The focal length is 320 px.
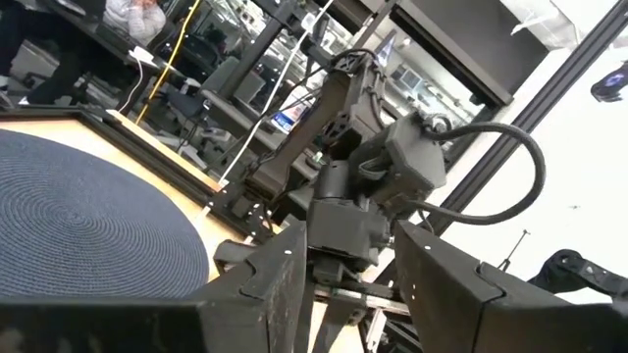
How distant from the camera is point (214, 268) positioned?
510mm

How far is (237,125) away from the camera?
1.00 m

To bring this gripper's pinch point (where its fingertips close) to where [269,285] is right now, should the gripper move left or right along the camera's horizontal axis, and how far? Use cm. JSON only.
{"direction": "left", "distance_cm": 1.9}

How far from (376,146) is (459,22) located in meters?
3.65

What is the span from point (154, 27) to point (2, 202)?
6.647ft

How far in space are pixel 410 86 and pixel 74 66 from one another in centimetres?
308.0

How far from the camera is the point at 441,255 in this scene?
0.255ft

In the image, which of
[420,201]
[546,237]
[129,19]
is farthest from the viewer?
[546,237]

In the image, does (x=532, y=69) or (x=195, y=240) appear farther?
(x=532, y=69)

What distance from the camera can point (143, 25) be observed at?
6.433 ft

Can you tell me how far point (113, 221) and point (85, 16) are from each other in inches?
65.56

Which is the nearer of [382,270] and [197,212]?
[197,212]

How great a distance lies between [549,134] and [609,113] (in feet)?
1.61

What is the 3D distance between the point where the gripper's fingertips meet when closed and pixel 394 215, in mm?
185

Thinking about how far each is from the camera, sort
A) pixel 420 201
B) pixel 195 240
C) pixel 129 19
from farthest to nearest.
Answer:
1. pixel 129 19
2. pixel 195 240
3. pixel 420 201

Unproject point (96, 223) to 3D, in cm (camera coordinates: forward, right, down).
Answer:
(41.8, -29.3, 5.8)

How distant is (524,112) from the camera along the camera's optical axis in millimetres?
656

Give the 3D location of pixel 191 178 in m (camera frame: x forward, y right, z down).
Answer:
(0.712, -0.282, -0.002)

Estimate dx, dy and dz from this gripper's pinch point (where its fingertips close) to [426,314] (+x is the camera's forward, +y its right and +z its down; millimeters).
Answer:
(-30, 17, 15)

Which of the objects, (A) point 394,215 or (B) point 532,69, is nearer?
(A) point 394,215

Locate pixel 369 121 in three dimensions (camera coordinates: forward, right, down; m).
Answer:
(0.400, 0.066, -0.074)

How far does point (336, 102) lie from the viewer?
0.57m

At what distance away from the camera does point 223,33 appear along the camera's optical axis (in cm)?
317.4

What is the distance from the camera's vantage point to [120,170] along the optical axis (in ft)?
1.85

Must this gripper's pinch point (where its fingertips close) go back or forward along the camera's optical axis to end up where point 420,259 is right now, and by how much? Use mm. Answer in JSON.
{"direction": "back", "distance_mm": 27}

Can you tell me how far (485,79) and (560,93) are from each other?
3.16 m

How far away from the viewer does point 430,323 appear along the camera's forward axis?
3.07 inches
